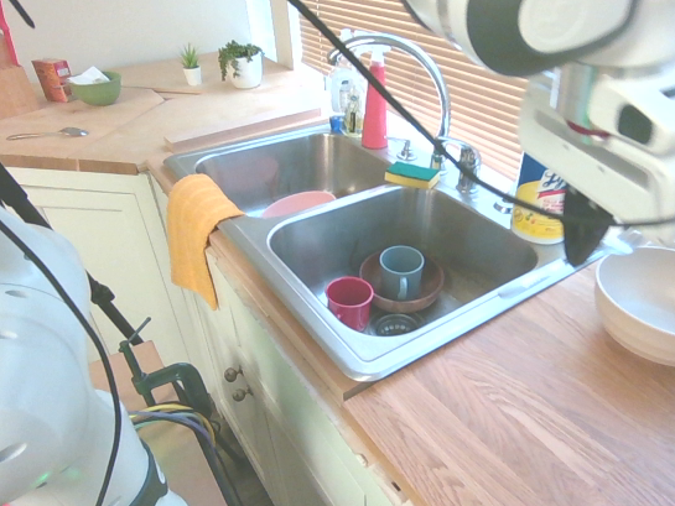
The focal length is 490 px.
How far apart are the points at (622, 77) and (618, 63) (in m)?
0.010
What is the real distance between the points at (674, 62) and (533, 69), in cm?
11.0
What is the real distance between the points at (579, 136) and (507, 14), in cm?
17.7
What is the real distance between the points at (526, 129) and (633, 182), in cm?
13.8
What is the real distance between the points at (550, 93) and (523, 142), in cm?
7.1
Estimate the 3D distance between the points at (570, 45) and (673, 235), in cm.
16.3
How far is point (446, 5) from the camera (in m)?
0.315
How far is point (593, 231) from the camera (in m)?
0.454
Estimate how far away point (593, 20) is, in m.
0.284
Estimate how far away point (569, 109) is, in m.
0.377
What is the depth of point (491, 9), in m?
0.279
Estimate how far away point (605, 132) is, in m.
0.379
